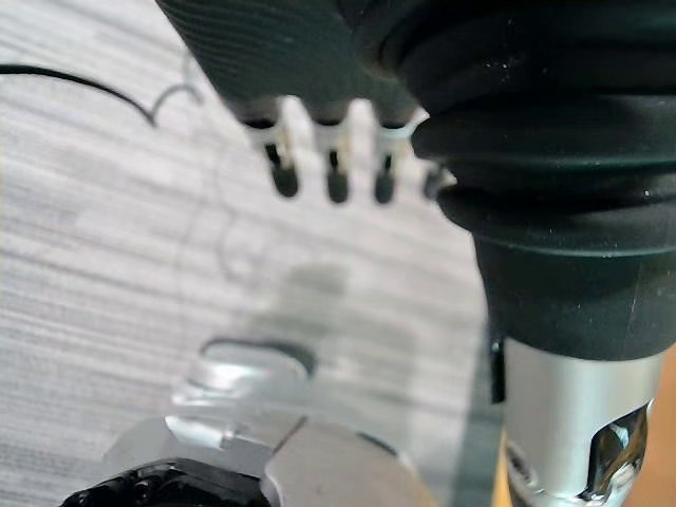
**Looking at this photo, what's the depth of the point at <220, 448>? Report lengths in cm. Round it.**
15

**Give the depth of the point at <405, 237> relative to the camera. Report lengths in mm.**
678

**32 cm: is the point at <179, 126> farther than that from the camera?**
Yes

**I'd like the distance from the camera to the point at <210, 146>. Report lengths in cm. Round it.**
59

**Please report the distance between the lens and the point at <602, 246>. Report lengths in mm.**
51

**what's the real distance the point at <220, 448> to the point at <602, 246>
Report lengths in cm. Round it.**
17

